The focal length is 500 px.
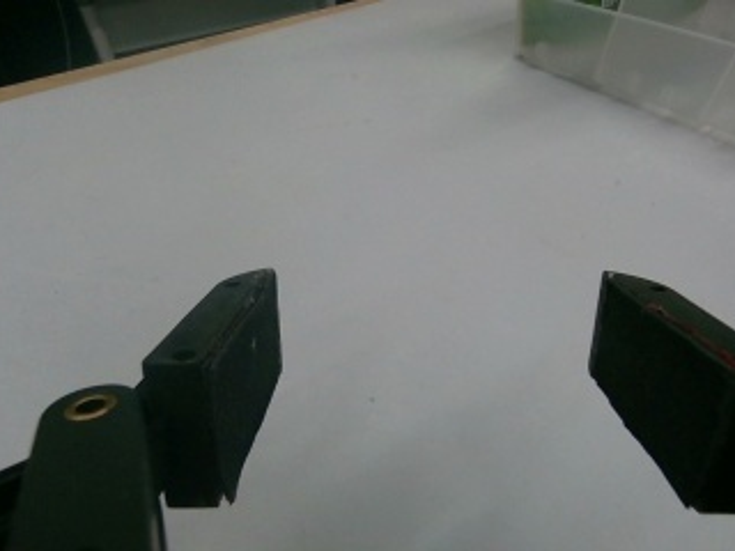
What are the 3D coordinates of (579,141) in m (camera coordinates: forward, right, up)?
(0.298, 0.130, 0.082)

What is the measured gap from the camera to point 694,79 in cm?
28.6

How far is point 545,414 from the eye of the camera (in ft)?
0.563

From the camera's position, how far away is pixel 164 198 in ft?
0.877

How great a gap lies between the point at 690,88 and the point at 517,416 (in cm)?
24.7

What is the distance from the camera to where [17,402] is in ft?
0.597

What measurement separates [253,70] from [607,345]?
35.8cm

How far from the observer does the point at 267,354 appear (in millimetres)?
93

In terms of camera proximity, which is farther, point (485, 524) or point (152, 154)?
point (152, 154)

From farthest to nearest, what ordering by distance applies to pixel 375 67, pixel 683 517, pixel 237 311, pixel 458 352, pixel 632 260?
pixel 375 67, pixel 632 260, pixel 458 352, pixel 683 517, pixel 237 311

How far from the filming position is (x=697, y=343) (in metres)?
0.071

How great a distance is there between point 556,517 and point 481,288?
96 mm

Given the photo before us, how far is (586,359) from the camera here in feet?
0.615

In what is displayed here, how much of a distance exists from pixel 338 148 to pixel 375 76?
3.98 inches

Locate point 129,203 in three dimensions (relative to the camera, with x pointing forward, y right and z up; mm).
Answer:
(265, -124, 38)

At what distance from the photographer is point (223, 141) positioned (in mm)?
307

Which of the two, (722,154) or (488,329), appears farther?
(722,154)

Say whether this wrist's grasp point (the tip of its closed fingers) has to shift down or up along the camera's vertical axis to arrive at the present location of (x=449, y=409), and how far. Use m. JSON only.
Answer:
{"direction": "down", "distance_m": 0.040}

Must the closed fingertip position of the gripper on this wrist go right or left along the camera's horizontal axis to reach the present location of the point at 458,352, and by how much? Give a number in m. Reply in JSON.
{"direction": "right", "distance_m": 0.021}

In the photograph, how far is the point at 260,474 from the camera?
16.1 cm

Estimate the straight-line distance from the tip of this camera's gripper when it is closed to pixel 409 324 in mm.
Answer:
90

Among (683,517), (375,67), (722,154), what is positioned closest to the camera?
(683,517)

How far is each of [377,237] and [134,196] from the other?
13.4 cm

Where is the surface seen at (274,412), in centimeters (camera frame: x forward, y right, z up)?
(17.7, -3.2, -4.8)

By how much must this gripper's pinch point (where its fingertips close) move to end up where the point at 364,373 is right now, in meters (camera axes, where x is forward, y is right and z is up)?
(0.074, -0.016, -0.029)

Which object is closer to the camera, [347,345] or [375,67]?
[347,345]
